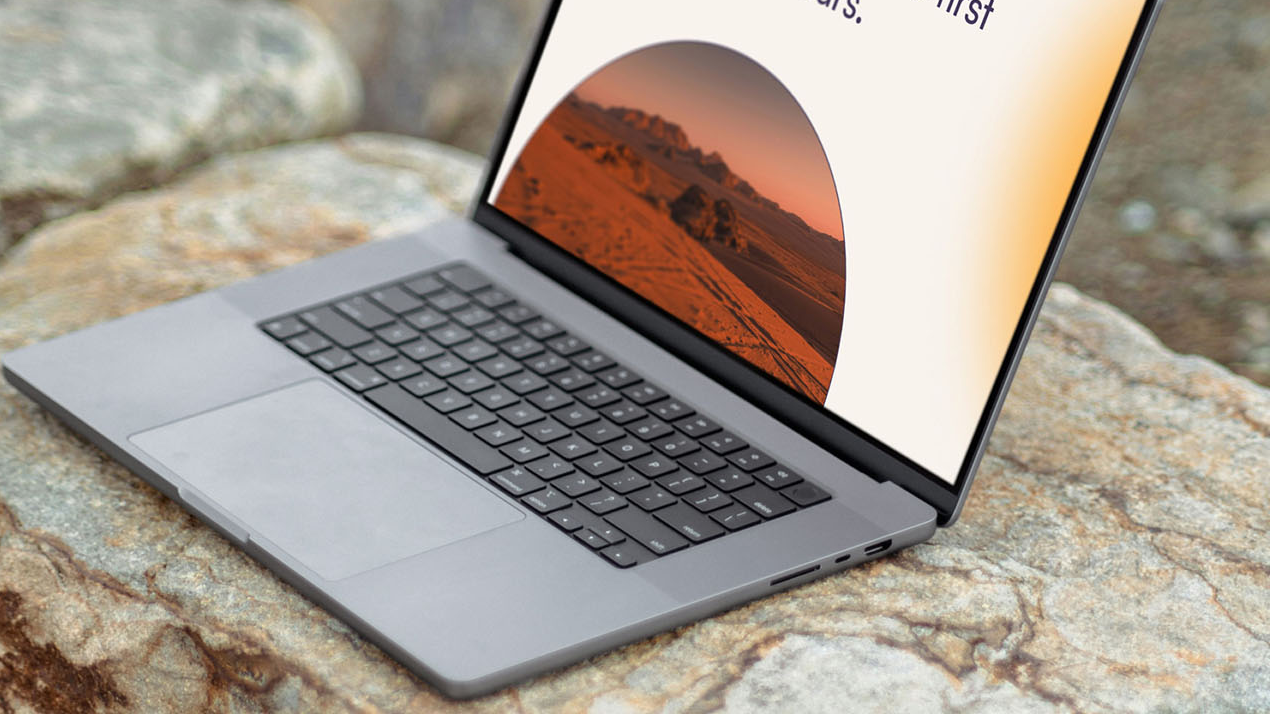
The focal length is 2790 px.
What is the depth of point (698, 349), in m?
1.222
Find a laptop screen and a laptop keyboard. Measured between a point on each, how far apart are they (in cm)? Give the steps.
Laptop screen: at (815, 101), depth ~ 118.7 cm
Laptop keyboard: at (545, 416), depth ~ 119.4 cm
Difference across the image ~ 17.7 cm
Depth difference = 119.4 - 118.7 = 0.7 cm
Distance = sqrt(difference across the image**2 + depth difference**2) = sqrt(17.7**2 + 0.7**2) = 17.7 cm
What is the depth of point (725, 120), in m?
1.225
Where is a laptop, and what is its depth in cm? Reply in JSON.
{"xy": [660, 257], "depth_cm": 124.3}
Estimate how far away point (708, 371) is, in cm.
121.9
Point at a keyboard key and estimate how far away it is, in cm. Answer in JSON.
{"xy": [437, 428], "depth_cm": 118.5}
